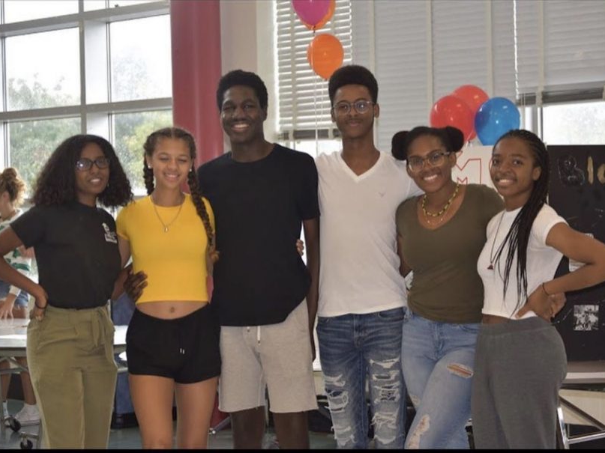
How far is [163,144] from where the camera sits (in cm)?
319

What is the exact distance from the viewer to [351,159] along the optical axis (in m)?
3.25

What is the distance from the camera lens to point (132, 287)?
306 cm

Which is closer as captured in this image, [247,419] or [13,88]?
[247,419]

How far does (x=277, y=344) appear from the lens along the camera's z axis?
313 centimetres

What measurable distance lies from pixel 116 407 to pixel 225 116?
11.1ft

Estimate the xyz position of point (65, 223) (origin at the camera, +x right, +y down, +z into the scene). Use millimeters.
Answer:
(-804, -10, 3103)

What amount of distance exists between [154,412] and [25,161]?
5.53 metres

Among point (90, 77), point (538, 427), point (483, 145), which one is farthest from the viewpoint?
point (90, 77)

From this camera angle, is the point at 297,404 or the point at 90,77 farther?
the point at 90,77

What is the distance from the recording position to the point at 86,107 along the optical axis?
740 cm

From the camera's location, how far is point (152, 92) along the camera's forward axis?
7284 mm

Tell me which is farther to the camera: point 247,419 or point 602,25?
point 602,25

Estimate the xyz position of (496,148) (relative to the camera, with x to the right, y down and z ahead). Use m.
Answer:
(0.63, -0.25, 2.99)

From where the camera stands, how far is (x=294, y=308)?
3144 millimetres

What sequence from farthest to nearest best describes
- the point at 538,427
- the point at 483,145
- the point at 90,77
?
the point at 90,77
the point at 483,145
the point at 538,427

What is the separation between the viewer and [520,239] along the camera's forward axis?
9.23 ft

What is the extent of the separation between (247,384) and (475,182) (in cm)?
215

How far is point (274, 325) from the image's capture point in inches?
123

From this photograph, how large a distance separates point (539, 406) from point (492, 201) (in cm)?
71

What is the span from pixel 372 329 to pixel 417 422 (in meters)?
0.36

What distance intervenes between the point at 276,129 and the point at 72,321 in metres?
3.53

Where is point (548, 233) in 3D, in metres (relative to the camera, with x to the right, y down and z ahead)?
(0.74, 0.02, 2.78)
